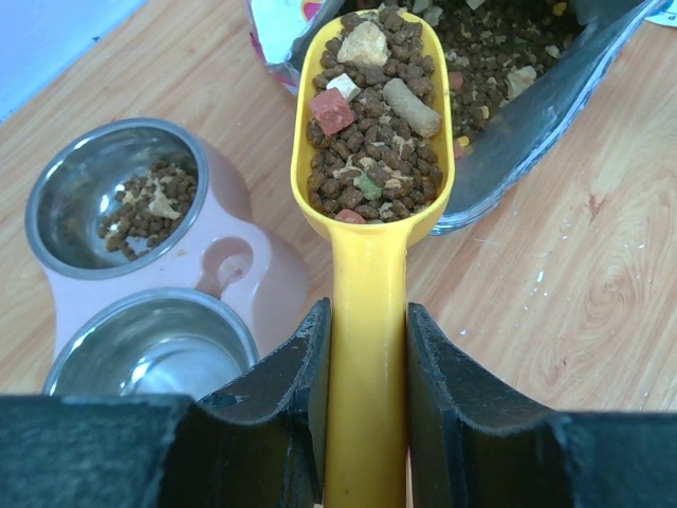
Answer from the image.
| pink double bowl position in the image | [280, 276] |
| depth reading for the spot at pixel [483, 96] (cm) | 32.3 |
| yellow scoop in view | True |
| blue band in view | False |
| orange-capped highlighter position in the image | Not found |
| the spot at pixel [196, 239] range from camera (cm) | 31.4 |
